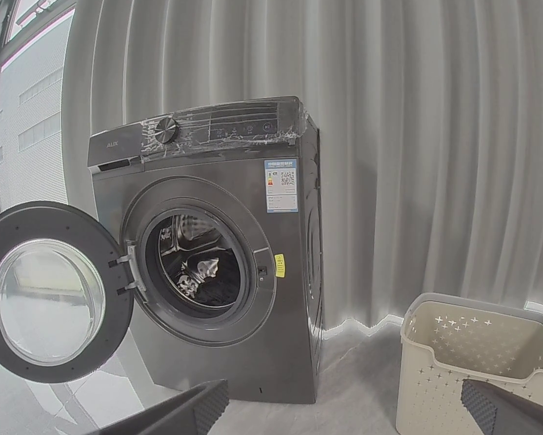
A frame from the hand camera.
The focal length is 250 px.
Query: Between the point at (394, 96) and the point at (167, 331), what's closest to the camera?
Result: The point at (167, 331).
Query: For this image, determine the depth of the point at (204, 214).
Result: ~594 mm.
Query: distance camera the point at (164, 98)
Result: ~994 mm.
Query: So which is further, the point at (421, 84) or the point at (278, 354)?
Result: The point at (421, 84).
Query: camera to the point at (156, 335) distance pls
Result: ~720 mm.
